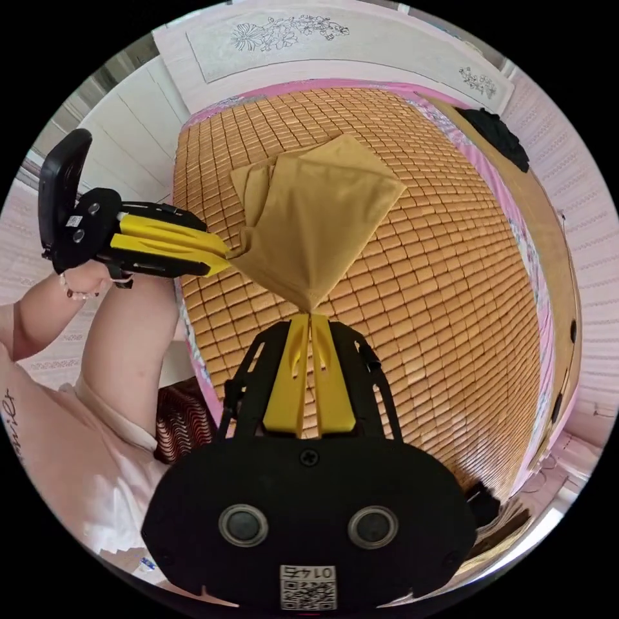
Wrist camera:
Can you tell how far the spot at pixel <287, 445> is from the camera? 4.8 cm.
